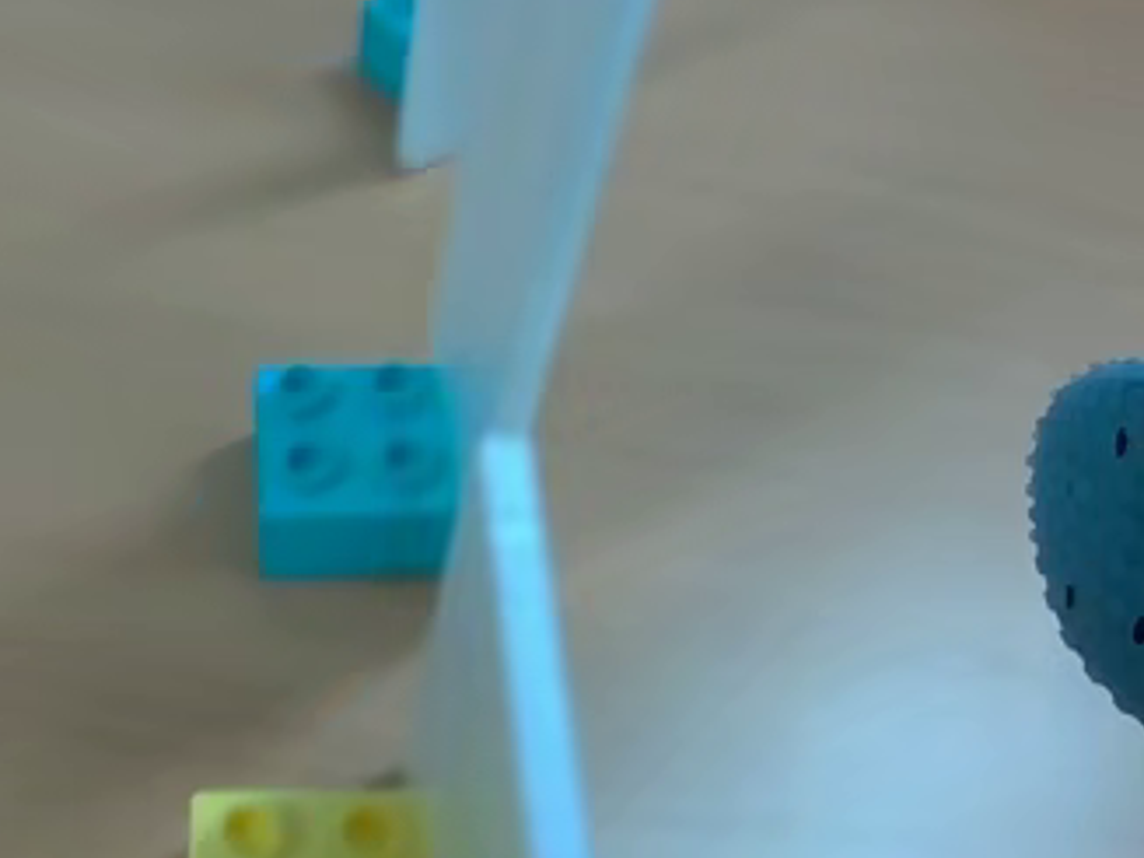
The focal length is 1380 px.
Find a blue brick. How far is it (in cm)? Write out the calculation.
Location: (351, 439)
Opposite edges: (356, 365), (356, 576)
Size in the image = 576 - 365 = 211 px
Real size ~ 3.5 cm
Distance from the camera = focal length * real size / size in the image = 1380 * 3.5 / 211 = 22.9 cm
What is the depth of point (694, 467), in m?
0.261
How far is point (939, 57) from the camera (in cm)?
35.8
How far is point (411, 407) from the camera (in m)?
0.230
